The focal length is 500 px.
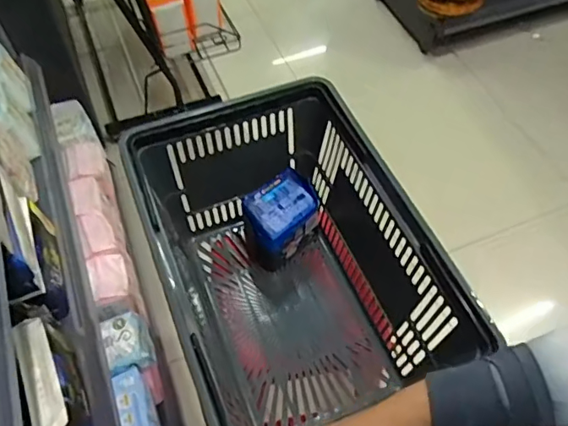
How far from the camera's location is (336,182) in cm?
77.6

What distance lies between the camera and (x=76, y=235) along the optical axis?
90.6 centimetres

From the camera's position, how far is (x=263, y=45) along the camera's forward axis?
178.1 cm

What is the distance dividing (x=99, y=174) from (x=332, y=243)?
1.741 feet

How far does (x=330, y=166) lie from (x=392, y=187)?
0.15 m

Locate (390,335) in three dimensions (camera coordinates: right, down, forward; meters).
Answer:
(0.155, 0.179, 0.734)

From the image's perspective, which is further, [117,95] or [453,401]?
[117,95]

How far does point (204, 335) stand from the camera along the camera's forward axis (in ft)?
2.52

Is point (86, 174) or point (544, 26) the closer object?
point (86, 174)

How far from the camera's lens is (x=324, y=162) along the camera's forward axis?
0.79 m

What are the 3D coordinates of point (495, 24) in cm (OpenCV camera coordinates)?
(67.5, -60.0, 159.8)

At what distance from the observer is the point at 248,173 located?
828 millimetres

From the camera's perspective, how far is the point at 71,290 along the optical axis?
0.75 metres

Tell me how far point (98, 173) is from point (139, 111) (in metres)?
0.58

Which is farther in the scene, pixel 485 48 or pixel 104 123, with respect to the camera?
pixel 485 48

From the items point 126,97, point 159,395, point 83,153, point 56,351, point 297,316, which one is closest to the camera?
point 56,351

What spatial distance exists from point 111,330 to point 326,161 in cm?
47.5

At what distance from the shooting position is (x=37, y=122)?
3.035 ft

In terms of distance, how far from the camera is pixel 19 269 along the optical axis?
1.931ft

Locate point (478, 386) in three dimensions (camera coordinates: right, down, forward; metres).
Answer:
(0.136, 0.122, 0.351)

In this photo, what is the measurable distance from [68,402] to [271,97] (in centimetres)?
47.1

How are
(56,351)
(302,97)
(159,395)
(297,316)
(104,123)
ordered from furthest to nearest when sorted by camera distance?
(104,123) > (159,395) > (297,316) > (302,97) > (56,351)

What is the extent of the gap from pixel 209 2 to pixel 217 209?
0.69 metres
